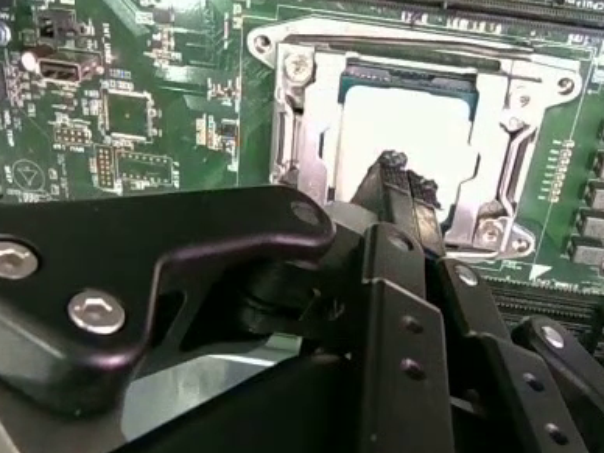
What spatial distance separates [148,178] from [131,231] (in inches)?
5.52

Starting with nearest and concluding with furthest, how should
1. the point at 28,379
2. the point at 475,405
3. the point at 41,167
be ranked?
1. the point at 28,379
2. the point at 475,405
3. the point at 41,167

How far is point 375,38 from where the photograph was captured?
18.6 centimetres

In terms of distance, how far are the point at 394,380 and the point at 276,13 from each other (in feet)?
0.467

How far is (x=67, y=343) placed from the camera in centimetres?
6.8

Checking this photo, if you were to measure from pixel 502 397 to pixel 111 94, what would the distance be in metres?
0.171

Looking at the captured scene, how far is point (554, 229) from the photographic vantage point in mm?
205

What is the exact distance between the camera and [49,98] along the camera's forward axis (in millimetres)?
217

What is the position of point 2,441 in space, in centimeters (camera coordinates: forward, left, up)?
(6.8, 3.2, -2.3)

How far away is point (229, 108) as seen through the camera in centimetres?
20.7

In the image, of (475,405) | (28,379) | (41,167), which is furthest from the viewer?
(41,167)

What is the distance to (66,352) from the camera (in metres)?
0.067

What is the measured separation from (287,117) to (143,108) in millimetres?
50

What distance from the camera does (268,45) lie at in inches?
7.74

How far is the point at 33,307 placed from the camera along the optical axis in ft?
0.230

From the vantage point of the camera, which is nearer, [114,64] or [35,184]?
[114,64]

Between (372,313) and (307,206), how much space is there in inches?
1.23

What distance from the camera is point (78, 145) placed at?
22.3cm

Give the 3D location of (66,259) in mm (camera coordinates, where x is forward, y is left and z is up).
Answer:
(78, 29, -4)

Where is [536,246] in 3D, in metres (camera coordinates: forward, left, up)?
(0.209, -0.081, -0.007)

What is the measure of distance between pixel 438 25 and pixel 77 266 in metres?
0.140

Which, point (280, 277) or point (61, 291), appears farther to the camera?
point (280, 277)

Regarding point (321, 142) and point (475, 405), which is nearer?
point (475, 405)
